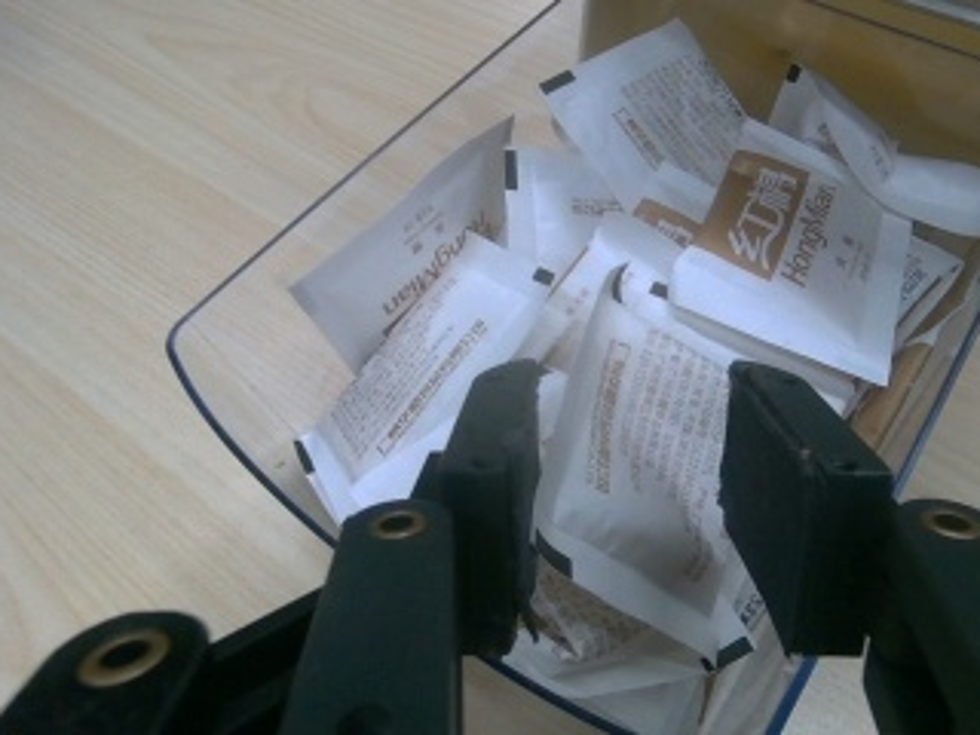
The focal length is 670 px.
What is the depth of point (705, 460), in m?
0.124
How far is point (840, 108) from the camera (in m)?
0.165
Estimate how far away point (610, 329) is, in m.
0.139
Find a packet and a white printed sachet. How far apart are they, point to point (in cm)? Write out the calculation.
Packet: pixel (372, 280), depth ≈ 15.4 cm
White printed sachet: pixel (785, 274), depth ≈ 14.5 cm
Offset in the image plane ≈ 9.3 cm
Depth offset = 15.4 - 14.5 = 0.9 cm
Distance = √(offset in the image plane² + depth offset²) = √(9.3² + 0.9²) = 9.3 cm
